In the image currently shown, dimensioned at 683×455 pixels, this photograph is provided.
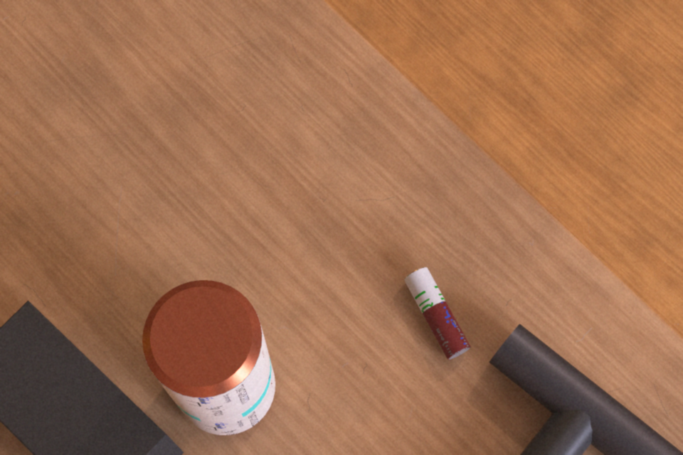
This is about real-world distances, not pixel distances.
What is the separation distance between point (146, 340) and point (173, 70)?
0.750 feet

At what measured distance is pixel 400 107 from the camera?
746mm

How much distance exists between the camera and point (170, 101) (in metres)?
0.75

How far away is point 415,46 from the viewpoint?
68.51 inches

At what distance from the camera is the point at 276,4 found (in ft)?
2.51

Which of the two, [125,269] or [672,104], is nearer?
[125,269]

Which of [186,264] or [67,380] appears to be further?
[186,264]

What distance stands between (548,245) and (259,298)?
16.3cm

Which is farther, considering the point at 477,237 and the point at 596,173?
the point at 596,173

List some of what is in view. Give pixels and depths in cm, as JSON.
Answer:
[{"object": "battery", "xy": [437, 313], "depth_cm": 69.7}]

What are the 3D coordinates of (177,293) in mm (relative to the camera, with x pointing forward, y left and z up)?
(577, 73, -30)

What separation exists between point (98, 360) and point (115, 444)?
0.302 feet

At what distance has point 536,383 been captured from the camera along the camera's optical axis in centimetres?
67.7

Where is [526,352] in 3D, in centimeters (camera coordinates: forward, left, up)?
(67.9, -9.6, -6.6)

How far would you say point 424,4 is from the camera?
1.76 metres

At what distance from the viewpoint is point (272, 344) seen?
707mm

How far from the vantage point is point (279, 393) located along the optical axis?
2.294 ft

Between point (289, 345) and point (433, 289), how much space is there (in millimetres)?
84
